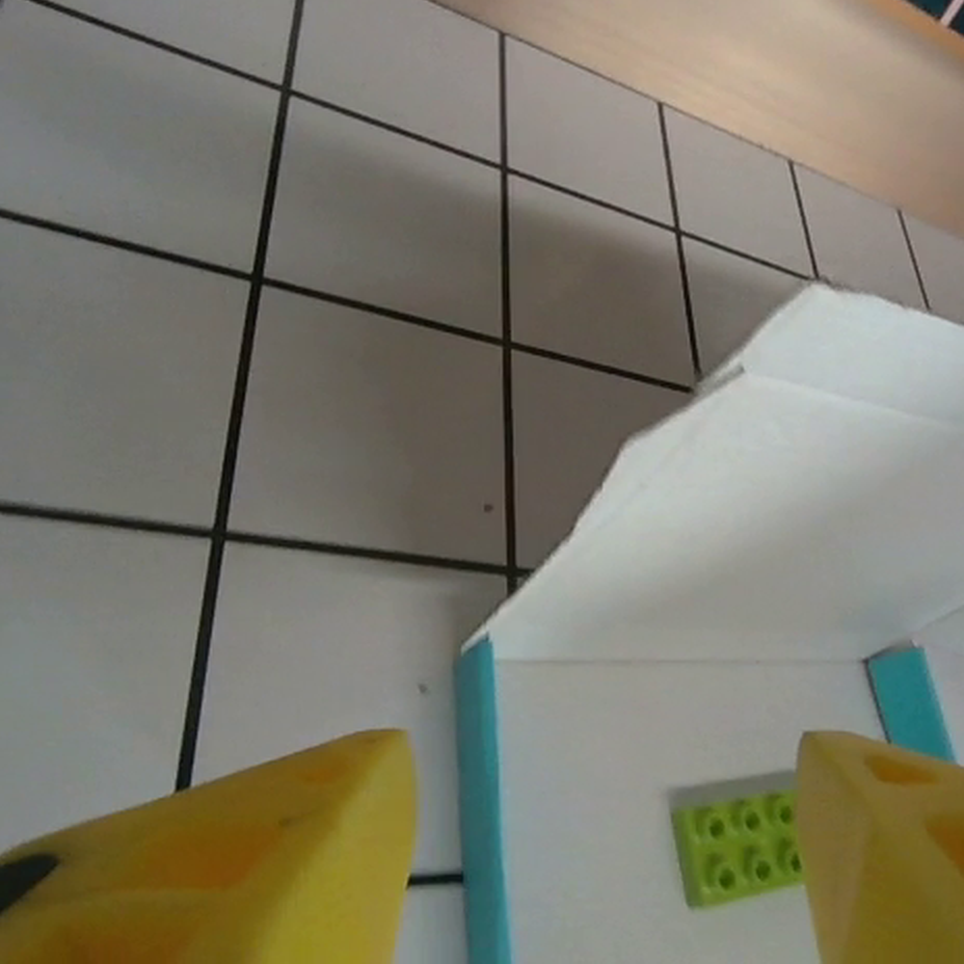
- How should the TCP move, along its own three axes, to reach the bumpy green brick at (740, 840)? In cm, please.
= 5.1 to the right, 17.2 down, 13.1 forward
